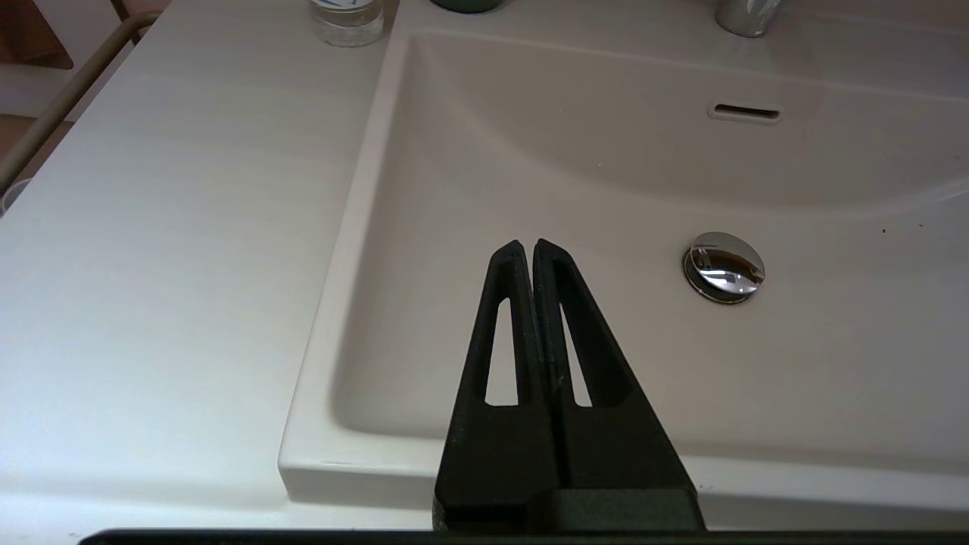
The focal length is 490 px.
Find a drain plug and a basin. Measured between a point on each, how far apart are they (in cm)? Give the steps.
Drain plug: pixel (725, 267), depth ≈ 39.7 cm
Basin: pixel (606, 182), depth ≈ 43.7 cm
Offset across the image ≈ 11.7 cm
Depth offset = 43.7 - 39.7 = 4.0 cm
Total distance = sqrt(offset across the image^2 + depth offset^2) = sqrt(11.7^2 + 4.0^2) = 12.4 cm
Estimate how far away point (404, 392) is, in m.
0.292
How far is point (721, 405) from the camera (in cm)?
35.2
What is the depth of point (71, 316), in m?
0.283
